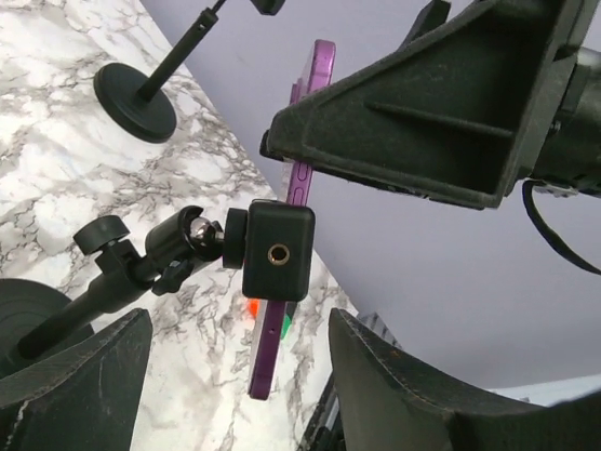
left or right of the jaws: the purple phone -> right
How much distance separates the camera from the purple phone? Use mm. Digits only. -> 153
